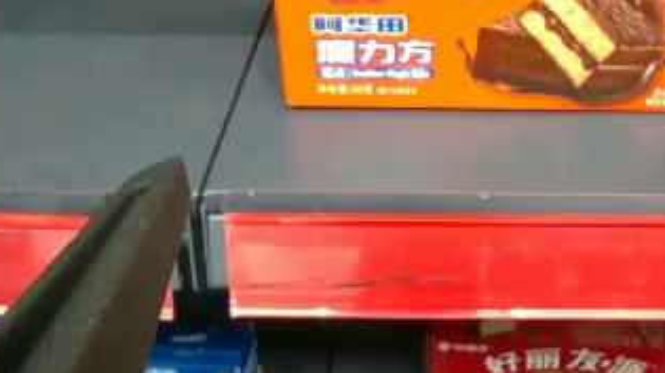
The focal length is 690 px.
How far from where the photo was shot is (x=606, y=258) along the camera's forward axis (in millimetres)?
260

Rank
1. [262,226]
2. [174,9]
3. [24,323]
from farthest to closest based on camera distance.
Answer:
[174,9], [262,226], [24,323]

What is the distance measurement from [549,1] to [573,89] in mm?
44

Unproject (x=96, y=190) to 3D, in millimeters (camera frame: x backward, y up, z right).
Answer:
(-275, -2, -89)

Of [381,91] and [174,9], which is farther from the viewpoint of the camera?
[174,9]

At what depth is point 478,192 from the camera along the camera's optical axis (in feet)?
0.860

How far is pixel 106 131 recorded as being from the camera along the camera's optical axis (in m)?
0.308

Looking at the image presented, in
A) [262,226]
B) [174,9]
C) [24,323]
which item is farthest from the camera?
[174,9]

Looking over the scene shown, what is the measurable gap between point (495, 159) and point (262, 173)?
0.306 feet

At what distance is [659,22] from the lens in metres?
0.276

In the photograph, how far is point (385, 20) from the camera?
27.9 centimetres

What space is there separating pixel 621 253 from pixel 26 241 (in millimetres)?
227

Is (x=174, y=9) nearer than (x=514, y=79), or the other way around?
(x=514, y=79)

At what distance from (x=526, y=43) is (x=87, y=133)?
0.618ft

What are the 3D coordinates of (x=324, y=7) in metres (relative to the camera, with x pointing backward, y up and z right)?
(-0.276, 0.070, -0.003)

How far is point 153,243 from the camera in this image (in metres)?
0.110

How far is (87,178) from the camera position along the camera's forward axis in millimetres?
281

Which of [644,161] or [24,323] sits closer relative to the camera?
[24,323]

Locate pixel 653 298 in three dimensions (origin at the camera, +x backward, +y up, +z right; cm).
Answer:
(-26.3, -4.4, 12.7)

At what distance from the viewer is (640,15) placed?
0.275 metres

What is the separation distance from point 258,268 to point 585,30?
164 millimetres

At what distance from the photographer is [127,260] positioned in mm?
102
